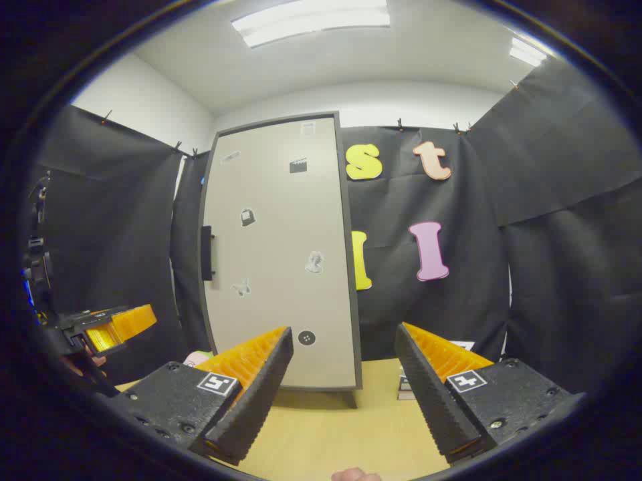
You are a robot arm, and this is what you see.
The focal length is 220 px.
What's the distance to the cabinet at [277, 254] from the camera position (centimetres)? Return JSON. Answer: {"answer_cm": 48.5}
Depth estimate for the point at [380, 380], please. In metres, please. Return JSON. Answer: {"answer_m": 0.535}
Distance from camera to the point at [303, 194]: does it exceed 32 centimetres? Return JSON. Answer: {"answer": true}
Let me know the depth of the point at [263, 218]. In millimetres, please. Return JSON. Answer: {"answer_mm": 504}
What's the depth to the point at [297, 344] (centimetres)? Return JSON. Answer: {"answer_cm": 44.4}
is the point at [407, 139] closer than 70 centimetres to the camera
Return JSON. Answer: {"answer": false}
